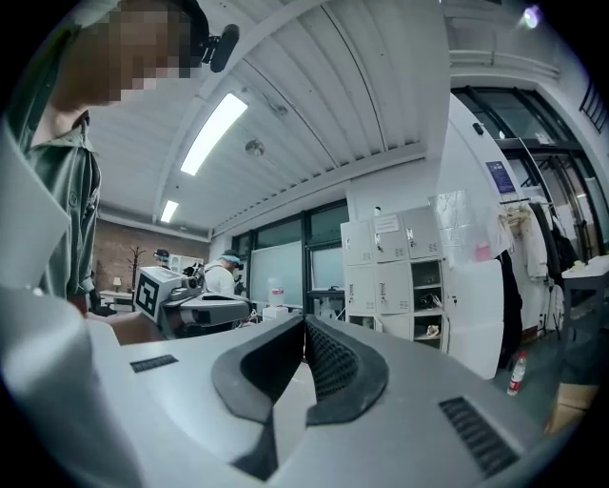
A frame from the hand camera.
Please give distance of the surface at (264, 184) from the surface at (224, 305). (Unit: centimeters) 256.6 cm or so.
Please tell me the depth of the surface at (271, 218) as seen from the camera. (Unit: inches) Depth: 123.9 in.
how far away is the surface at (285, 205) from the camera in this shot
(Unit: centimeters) 264.7 cm from the camera.
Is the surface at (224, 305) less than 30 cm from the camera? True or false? True.
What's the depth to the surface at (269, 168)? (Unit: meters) The surface at (269, 168) sits about 2.011 m away.
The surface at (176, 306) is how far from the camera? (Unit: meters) It's roughly 0.158 m from the lens.
